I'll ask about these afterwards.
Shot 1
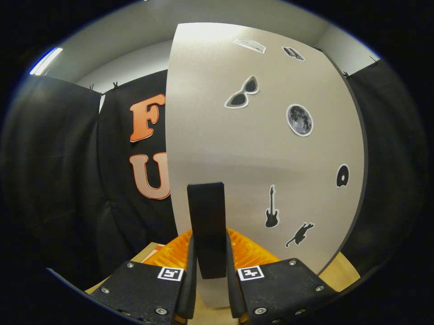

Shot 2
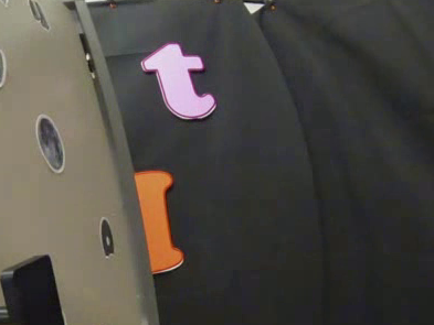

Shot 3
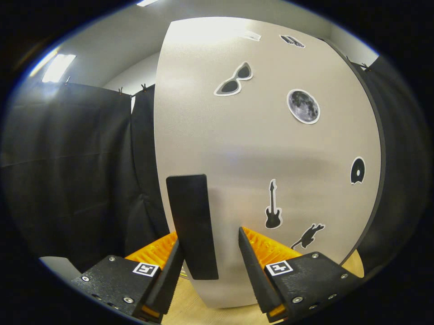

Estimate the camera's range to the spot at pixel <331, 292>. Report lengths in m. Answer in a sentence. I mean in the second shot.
The spot at pixel <331, 292> sits about 1.062 m away.
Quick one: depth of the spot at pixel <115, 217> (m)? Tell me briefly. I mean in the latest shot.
Approximately 0.795 m.
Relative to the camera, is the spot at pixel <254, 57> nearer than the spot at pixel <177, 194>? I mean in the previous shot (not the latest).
No
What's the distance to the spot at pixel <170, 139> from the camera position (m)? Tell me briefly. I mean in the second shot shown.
Depth: 1.008 m.
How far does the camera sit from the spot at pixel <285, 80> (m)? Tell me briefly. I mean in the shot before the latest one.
1.196 m.
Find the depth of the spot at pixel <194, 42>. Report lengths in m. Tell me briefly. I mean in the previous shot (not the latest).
1.121 m.
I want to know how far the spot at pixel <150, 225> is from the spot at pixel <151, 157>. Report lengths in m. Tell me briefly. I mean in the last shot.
Approximately 0.595 m.
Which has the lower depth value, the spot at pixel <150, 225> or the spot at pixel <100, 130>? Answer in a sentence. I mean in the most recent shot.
The nearer one is the spot at pixel <100, 130>.
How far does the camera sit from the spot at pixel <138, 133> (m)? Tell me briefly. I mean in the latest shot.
0.996 m, roughly.
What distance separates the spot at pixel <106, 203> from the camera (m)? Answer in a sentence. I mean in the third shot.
I'd say 0.756 m.
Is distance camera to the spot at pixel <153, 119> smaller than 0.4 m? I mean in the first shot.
No
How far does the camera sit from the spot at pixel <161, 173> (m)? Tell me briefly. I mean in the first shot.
0.715 m.
